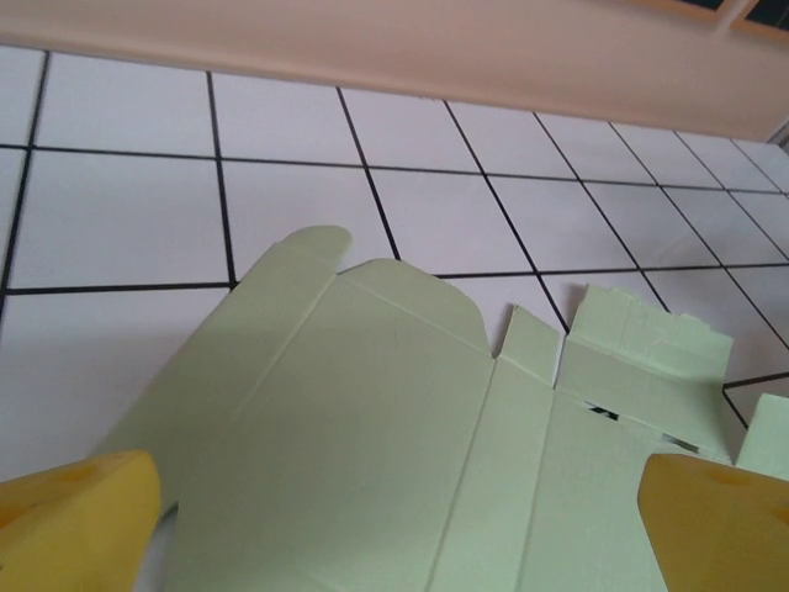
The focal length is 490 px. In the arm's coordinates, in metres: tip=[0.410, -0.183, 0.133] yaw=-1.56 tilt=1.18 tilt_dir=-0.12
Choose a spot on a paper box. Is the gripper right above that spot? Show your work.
Paper box: pixel (407, 456)
Where the gripper would land: (296, 587)
Offset right in the picture ≈ 0.045 m
Offset up in the picture ≈ 0.057 m
Picture right, in the arm's axes = (cos(yaw), sin(yaw)) = (cos(-1.56), sin(-1.56)) = (0.011, -1.000)
Picture up, in the arm's axes = (-sin(yaw), cos(yaw)) = (1.000, 0.011)
Move = offset right × picture right + offset up × picture up = 0.045 × (0.011, -1.000) + 0.057 × (1.000, 0.011) = (0.057, -0.044) m
New position = tip + move = (0.410, -0.183) + (0.057, -0.044) = (0.467, -0.227) m
Distance to move = √(0.057² + (-0.044)²) = 0.072 m
Lined up (within 0.02 m)? 0.072 ≥ 0.02, so no
